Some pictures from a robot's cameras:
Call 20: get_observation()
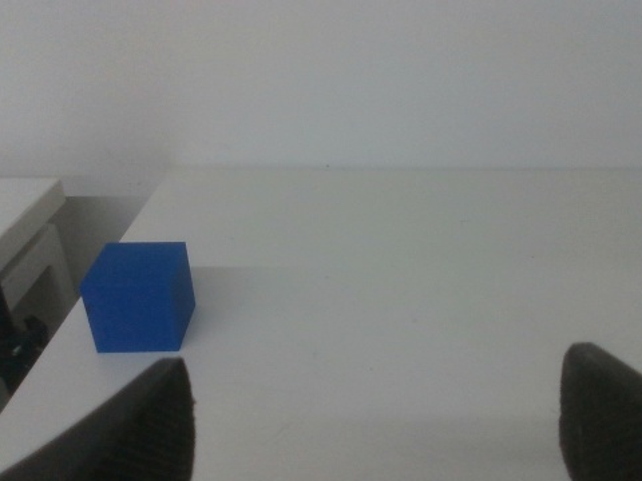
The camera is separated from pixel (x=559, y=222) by 52.1 cm.
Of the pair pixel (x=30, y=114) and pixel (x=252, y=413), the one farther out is pixel (x=30, y=114).
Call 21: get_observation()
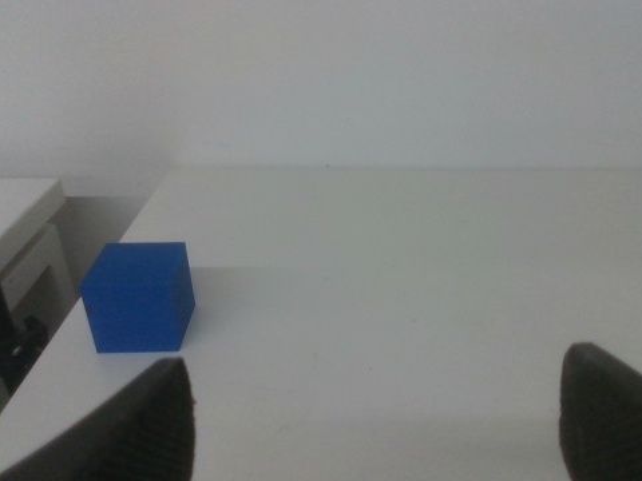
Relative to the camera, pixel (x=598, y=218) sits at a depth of 52.5 cm.
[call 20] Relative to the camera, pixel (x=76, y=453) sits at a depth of 8.4 cm.
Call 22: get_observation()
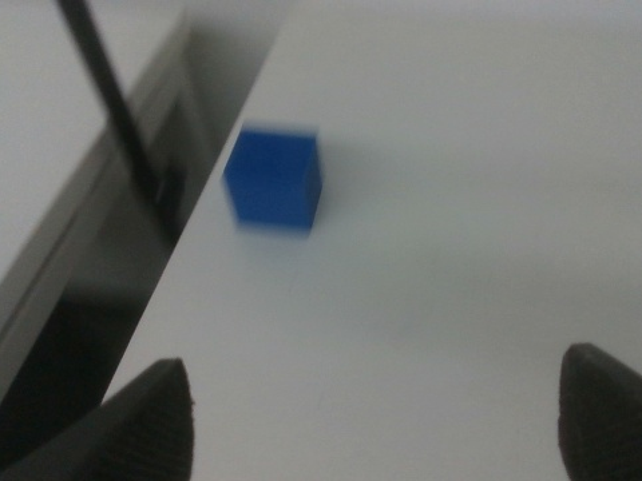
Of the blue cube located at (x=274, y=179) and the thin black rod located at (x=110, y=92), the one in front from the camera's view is the blue cube.
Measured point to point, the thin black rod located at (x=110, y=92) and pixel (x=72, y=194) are 7.9 cm apart.
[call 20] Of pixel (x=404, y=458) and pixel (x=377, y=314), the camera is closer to pixel (x=404, y=458).
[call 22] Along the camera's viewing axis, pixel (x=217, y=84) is 72.0 cm out.
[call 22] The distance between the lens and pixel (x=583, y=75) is 48.9 cm.
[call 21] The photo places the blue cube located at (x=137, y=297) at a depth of 37.3 cm.
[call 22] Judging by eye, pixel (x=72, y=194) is 45.5 cm from the camera.
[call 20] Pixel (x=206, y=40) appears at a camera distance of 59.4 cm.
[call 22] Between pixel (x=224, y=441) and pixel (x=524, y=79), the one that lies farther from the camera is pixel (x=524, y=79).
